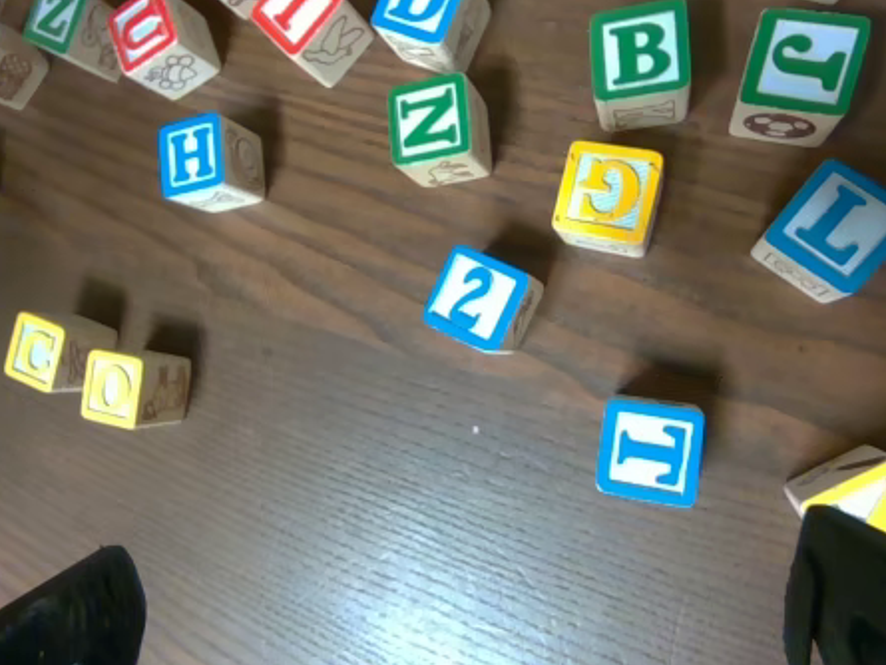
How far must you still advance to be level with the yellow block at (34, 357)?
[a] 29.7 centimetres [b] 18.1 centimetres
b
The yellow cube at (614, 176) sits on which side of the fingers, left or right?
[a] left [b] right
b
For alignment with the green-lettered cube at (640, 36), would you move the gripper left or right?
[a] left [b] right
b
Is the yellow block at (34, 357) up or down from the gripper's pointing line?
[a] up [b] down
b
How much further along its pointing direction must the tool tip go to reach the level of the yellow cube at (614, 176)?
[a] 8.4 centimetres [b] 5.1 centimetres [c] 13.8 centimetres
c
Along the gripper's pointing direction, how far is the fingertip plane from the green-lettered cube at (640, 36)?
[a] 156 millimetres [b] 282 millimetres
a
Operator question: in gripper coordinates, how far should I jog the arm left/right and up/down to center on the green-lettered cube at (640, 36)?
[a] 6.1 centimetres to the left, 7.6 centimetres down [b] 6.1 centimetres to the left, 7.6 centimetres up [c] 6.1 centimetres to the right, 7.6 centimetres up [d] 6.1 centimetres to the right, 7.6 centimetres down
c
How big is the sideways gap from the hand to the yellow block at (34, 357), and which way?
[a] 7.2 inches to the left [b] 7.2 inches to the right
a
